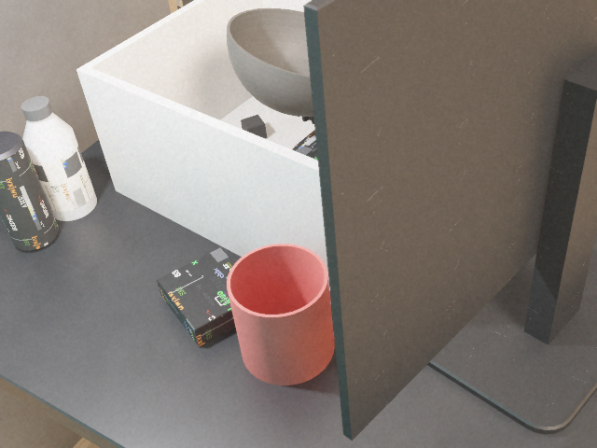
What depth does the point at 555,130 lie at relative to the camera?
566 mm

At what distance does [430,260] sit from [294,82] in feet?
1.03

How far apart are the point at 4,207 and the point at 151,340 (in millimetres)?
226

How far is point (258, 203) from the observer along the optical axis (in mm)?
753

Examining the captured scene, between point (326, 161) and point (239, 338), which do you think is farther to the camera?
point (239, 338)

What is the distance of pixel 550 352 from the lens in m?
0.69

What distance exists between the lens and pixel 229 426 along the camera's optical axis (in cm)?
68.0

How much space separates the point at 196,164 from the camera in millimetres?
786

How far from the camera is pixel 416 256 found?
48.6 centimetres

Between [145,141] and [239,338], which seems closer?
[239,338]

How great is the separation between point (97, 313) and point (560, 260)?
456mm

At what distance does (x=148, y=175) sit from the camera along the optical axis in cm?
86.7

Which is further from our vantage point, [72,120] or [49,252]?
[72,120]

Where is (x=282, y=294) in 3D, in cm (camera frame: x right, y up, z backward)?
(-1.6, -6.9, -75.1)

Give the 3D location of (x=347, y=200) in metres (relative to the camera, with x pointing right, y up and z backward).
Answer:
(0.025, 0.012, -0.399)

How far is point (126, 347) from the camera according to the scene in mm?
757

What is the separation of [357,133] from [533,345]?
40.2cm
